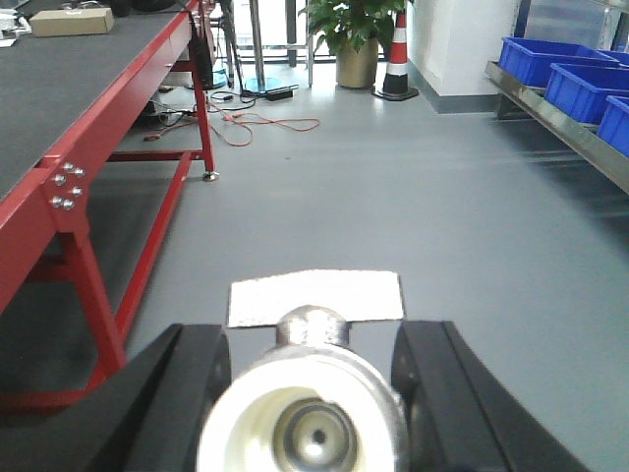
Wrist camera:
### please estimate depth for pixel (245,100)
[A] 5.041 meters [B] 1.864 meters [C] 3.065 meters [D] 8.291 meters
[C]

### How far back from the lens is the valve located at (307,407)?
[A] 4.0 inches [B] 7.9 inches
[A]

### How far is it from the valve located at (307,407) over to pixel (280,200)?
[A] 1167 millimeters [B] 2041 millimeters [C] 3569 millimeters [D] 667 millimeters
[B]

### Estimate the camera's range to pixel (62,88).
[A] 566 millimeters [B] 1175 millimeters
[B]

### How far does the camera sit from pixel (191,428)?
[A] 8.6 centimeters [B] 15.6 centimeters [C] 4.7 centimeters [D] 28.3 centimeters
[A]

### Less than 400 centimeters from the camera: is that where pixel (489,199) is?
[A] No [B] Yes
[B]

